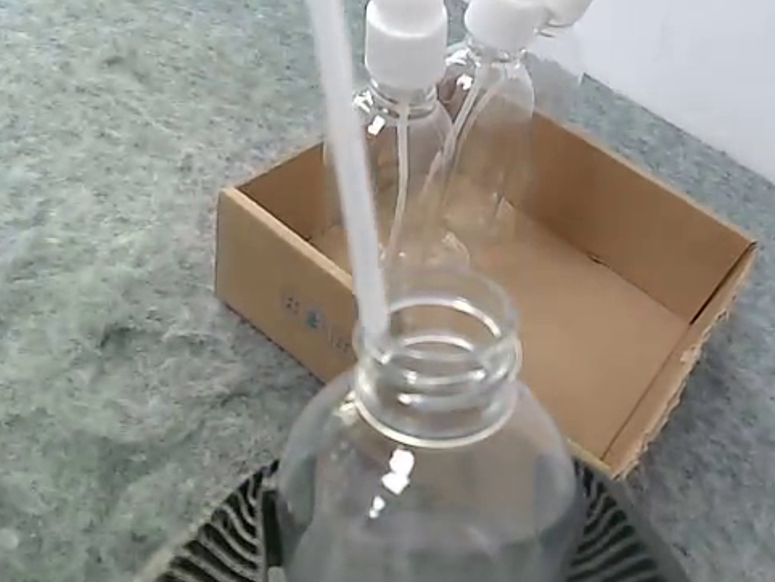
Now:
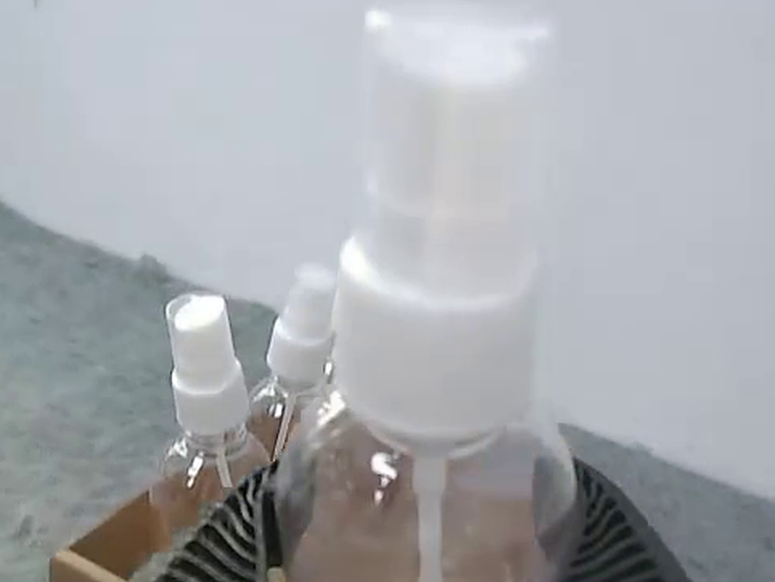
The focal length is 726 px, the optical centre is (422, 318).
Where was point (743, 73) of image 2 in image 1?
out of view
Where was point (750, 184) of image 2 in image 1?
out of view
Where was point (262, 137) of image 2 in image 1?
out of view
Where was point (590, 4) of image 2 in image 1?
out of view
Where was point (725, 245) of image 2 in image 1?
out of view
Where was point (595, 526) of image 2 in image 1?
on the gripper
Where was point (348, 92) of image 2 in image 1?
out of view
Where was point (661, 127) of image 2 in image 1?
out of view
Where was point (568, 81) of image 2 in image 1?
out of view
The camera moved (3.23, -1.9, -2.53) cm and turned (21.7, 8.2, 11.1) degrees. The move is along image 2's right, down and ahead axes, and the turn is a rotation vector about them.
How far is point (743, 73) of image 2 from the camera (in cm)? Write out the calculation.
Match in image 1: out of view, so can't triangulate
Depth ≈ 45.2 cm
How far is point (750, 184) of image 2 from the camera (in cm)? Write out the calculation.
Match in image 1: out of view, so can't triangulate
Depth ≈ 47.0 cm
